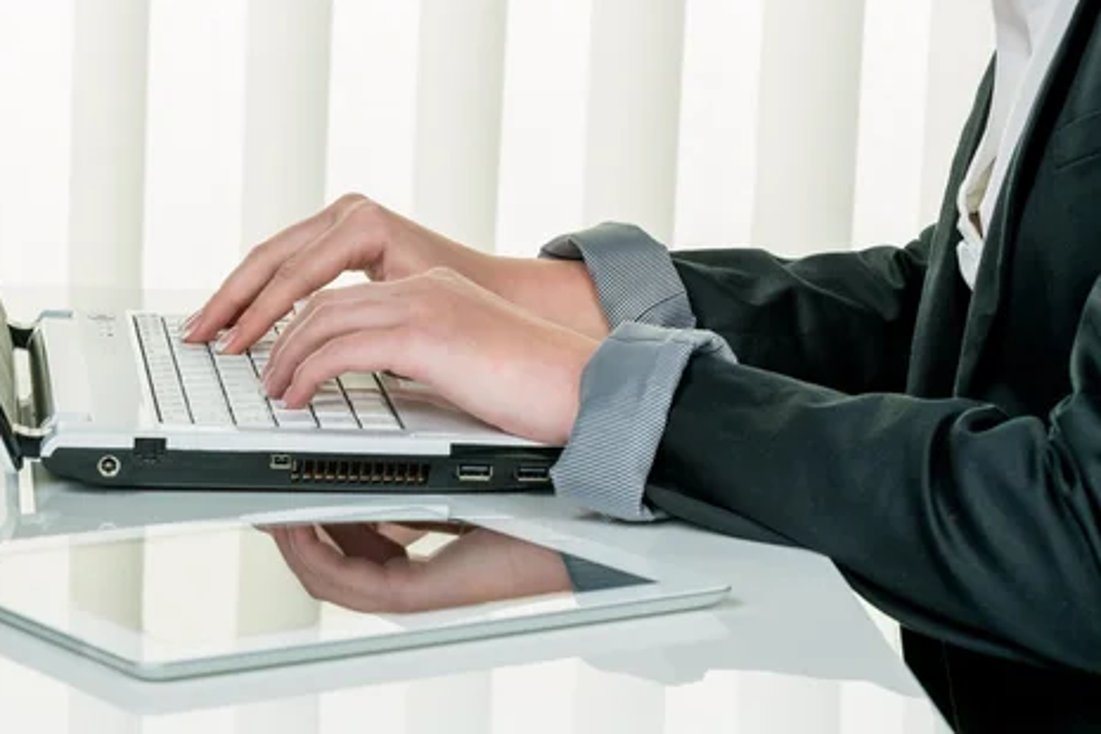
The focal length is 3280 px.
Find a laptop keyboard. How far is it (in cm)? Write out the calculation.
Position in the image: (242, 387)
Edges: (145, 363), (398, 422)
Apparent size = √((398 − 145)² + (422 − 363)²) = 260 px
Actual size ≈ 11.1 cm
Depth = focal length × actual size ÷ apparent size = 3280 × 11.1 ÷ 260 = 140.0 cm
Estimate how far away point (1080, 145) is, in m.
1.372
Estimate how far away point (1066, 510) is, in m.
1.248
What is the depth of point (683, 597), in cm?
116.4
